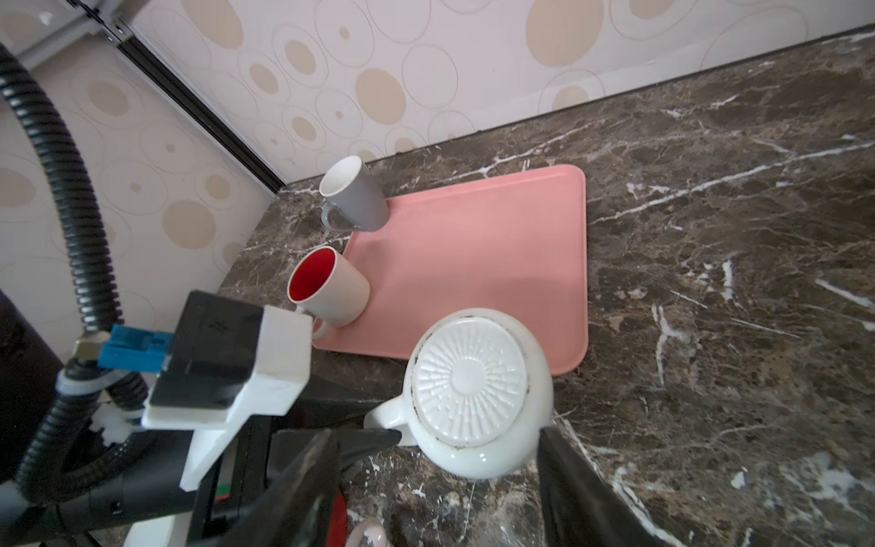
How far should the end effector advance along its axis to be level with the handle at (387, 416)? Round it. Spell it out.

seven centimetres

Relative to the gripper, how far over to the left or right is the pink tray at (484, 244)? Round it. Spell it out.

right by seven centimetres

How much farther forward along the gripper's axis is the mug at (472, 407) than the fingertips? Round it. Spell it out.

six centimetres

